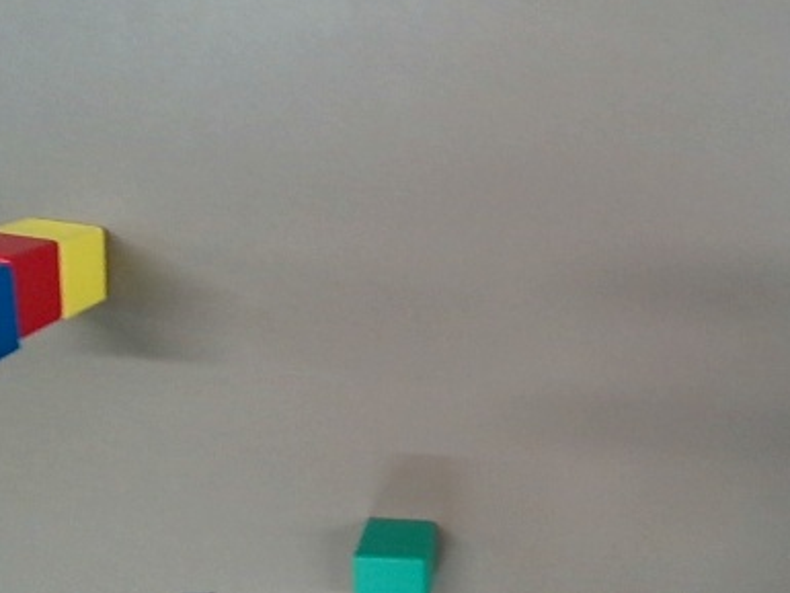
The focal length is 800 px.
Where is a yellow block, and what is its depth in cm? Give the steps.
Location: (83, 245)
Edge pixels: (36, 217), (103, 298)
Span in pixels = sqrt((103 - 36)**2 + (298 - 217)**2) = 105 px
Actual span ~ 6.4 cm
Distance = focal length * actual span / span in pixels = 800 * 6.4 / 105 = 48.8 cm
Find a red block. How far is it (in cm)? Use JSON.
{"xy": [31, 257], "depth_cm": 44.5}
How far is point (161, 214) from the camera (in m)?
0.513
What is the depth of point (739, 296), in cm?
51.8
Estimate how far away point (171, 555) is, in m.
0.593
